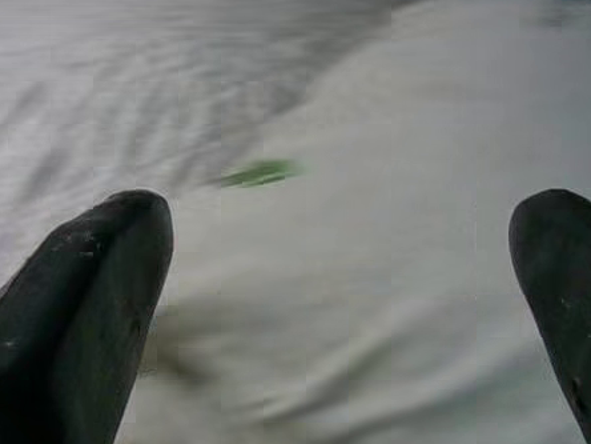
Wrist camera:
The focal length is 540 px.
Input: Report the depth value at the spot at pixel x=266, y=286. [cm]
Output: 23.5cm
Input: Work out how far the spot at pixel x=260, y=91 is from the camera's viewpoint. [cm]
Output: 66.6cm
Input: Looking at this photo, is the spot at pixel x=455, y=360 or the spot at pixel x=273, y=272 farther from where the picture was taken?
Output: the spot at pixel x=273, y=272
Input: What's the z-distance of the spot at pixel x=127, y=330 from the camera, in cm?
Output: 8.2cm
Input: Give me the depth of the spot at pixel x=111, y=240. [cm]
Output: 7.6cm
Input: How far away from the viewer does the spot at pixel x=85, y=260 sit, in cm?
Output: 7.0cm
